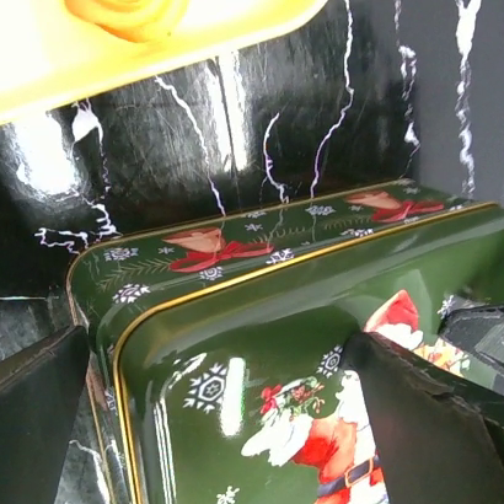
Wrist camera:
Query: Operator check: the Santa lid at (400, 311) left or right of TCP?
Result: right
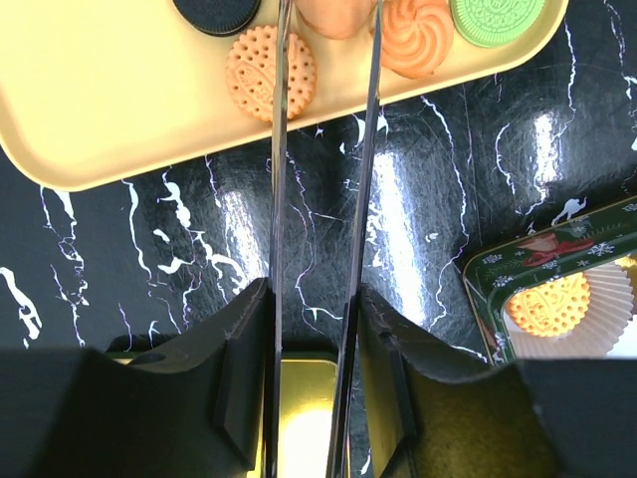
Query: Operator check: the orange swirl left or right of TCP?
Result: right
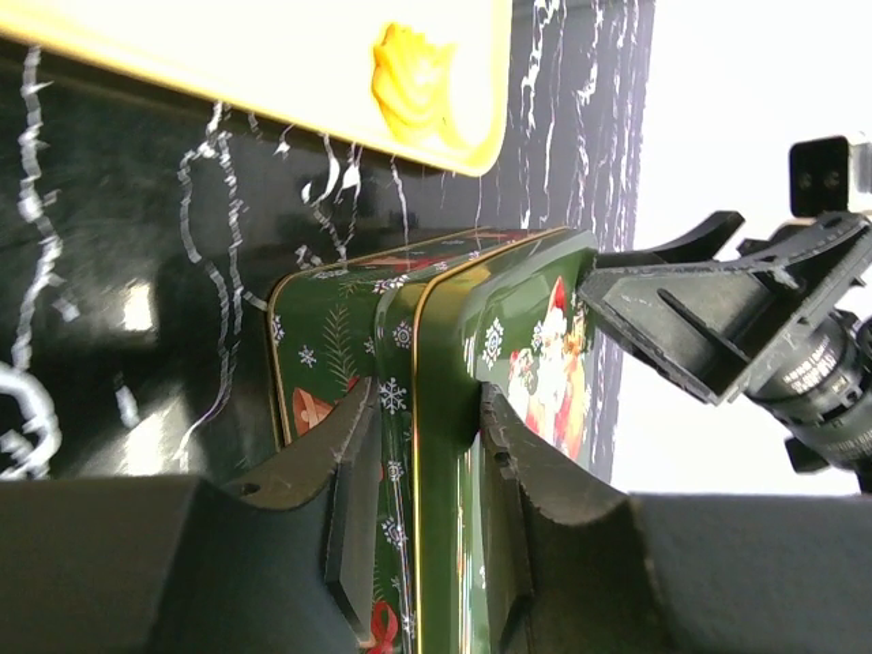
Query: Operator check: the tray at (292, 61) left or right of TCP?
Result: left
